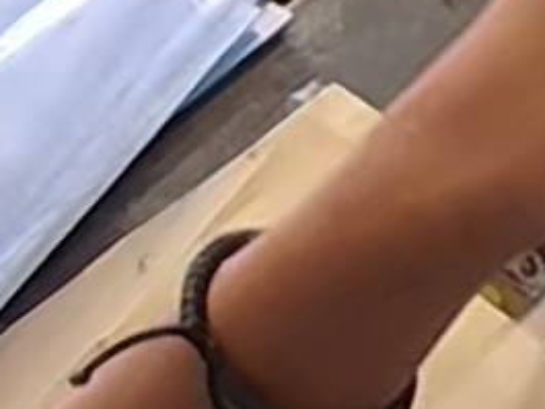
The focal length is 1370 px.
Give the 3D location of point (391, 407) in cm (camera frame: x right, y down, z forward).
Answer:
(2.6, 4.5, 31.0)

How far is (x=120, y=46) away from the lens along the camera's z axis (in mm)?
585

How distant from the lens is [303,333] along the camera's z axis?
0.919 ft

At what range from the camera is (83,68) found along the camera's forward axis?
0.576 metres

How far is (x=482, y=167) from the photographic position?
239 millimetres

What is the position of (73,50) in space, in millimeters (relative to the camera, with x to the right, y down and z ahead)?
(-86, -67, 583)

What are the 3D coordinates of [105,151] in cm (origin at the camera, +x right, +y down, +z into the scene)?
(-6.8, -2.2, 55.2)

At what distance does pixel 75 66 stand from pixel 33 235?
0.087 m

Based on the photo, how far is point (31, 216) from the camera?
531 millimetres

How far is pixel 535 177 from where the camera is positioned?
0.236m

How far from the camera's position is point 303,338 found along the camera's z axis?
0.281 meters

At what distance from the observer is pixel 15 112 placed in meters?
0.561

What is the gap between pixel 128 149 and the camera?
0.555 metres
